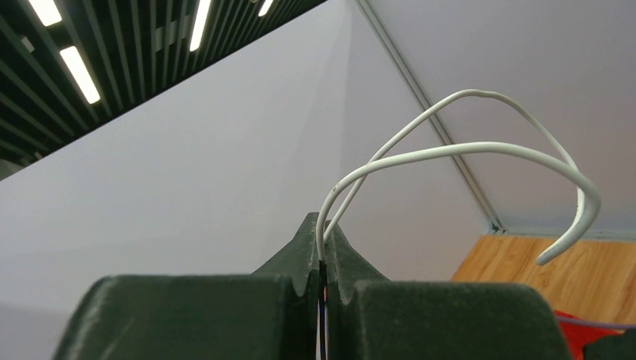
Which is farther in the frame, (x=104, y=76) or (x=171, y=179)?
(x=104, y=76)

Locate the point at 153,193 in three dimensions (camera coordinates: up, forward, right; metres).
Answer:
(-0.029, 0.713, -0.356)

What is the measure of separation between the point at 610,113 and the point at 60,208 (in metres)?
1.19

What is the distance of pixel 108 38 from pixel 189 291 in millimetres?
3984

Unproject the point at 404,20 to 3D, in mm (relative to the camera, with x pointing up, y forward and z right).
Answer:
(467, 947, 254)

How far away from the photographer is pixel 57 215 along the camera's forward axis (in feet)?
2.09

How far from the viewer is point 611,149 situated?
76.0 cm

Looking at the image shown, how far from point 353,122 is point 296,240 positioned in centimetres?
87.6

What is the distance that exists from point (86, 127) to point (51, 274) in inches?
161.61

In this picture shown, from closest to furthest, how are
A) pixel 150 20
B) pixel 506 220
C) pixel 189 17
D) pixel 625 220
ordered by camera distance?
pixel 625 220, pixel 506 220, pixel 150 20, pixel 189 17

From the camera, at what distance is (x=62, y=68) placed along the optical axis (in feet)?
10.18

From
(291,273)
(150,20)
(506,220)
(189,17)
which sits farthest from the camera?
(189,17)

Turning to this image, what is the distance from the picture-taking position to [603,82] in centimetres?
69.5

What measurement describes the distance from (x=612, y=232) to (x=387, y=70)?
2.567ft

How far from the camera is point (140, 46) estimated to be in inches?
139.96

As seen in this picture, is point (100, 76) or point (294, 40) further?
point (100, 76)

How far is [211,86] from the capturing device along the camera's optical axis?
79.2cm

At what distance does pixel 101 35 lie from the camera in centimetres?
311.4

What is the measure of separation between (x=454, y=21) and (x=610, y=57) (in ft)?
1.15

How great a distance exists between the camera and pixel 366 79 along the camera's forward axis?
3.262 feet

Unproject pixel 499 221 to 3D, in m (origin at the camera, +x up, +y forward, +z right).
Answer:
(-0.148, 1.147, 0.651)

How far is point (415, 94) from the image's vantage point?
1.06m

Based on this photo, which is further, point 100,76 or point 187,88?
point 100,76
